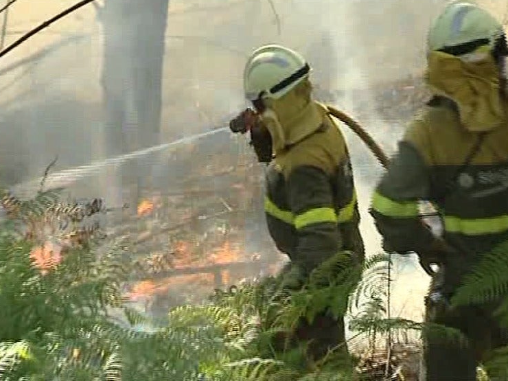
* **viewer distance to the surface at column 480, row 58:** 16 feet
* **the white helmet @ column 465, row 29 range from camera:** 16 feet
* **the surface at column 340, row 256 z distance from camera:** 17 feet
* **depth to the surface at column 460, row 106:** 16 feet
